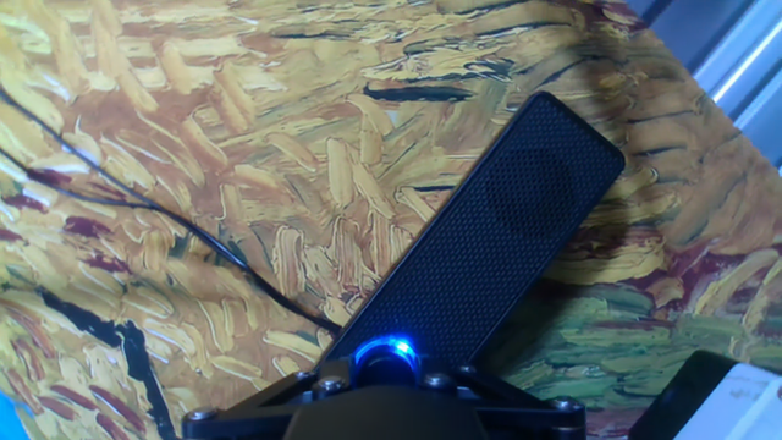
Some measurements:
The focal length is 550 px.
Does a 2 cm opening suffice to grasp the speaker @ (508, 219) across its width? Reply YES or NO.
NO
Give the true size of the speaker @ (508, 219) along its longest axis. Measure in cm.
Measured along its longest side, the speaker @ (508, 219) is about 13.5 cm.
